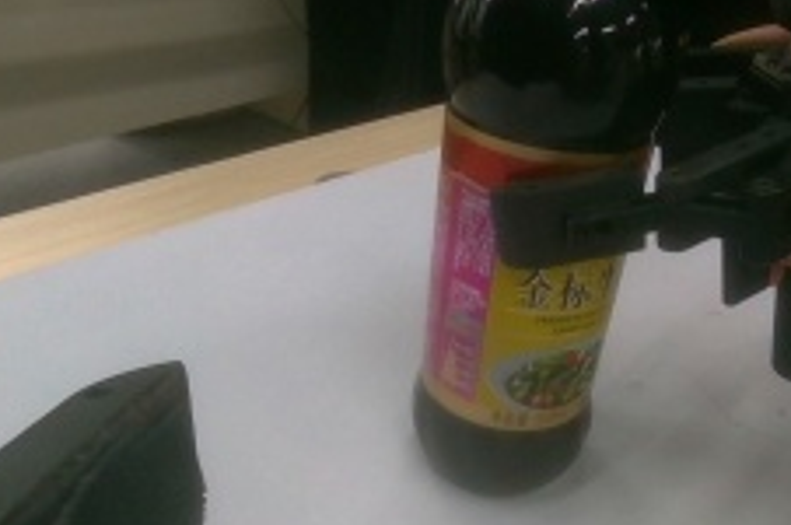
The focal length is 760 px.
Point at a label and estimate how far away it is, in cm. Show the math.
Pixel: (516, 320)
Edges: (431, 265), (613, 298)
Apparent size = √((613 − 431)² + (298 − 265)²) = 185 px
Actual size ≈ 5.7 cm
Distance = focal length × actual size / apparent size = 760 × 5.7 / 185 = 23.4 cm
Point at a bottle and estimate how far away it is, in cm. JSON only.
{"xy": [558, 54], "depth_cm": 18.3}
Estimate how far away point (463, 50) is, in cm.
19.4
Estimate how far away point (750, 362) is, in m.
0.362
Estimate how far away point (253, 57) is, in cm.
172.5
